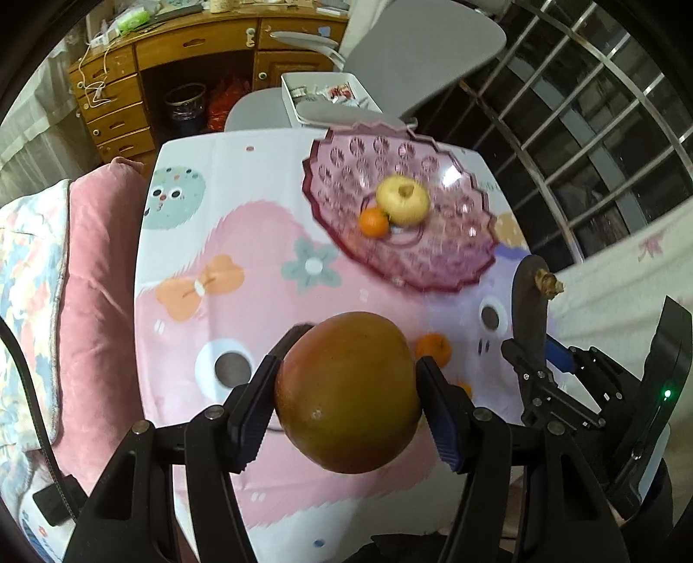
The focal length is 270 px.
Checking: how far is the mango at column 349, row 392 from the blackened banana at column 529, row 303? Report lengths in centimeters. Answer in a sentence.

They're about 15.0 centimetres apart.

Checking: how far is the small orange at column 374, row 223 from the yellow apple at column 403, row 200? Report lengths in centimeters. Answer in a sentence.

They're about 4.9 centimetres apart.

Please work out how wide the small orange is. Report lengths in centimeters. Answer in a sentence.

I'd put it at 4.0 centimetres.

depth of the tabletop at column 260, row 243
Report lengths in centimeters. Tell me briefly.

About 30.9 centimetres.

